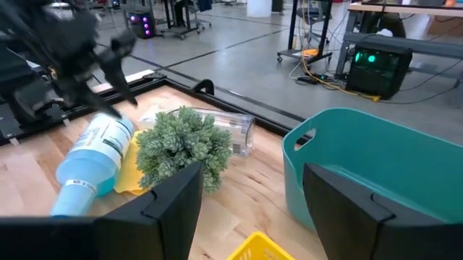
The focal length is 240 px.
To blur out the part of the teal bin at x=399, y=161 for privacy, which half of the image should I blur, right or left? Right.
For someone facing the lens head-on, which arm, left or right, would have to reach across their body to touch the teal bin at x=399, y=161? Right.
